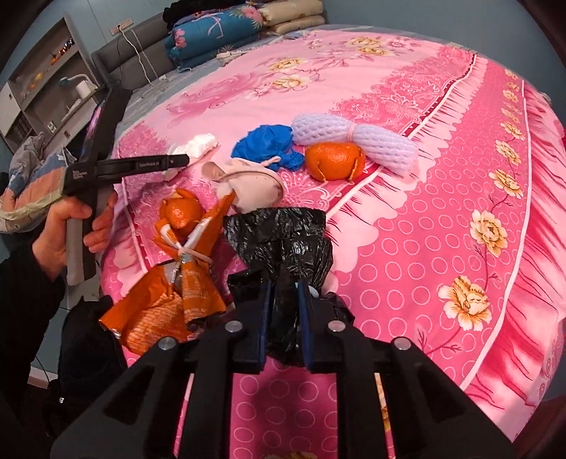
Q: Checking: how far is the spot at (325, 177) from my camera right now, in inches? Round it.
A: 8 in
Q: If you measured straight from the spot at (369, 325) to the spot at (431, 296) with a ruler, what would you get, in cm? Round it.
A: 5 cm
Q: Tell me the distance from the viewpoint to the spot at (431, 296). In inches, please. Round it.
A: 5 in
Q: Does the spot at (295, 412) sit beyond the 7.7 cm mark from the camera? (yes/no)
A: yes
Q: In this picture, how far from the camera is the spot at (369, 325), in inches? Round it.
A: 5 in
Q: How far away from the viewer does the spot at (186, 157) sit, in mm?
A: 279 mm
